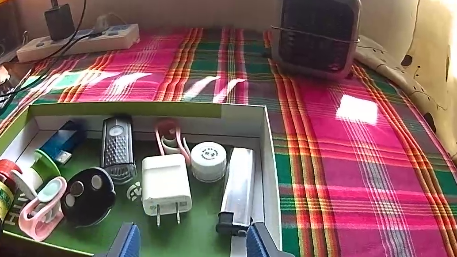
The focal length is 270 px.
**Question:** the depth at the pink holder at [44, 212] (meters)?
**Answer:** 0.169 m

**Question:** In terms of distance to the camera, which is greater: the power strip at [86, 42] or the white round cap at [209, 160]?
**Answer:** the power strip

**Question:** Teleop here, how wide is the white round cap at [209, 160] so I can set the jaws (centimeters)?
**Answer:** 2.6 cm

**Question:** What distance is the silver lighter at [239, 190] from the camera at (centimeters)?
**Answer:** 19.0 cm

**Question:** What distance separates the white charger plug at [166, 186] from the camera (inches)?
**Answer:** 7.2 in

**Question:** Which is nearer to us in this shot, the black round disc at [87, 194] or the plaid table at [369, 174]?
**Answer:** the black round disc

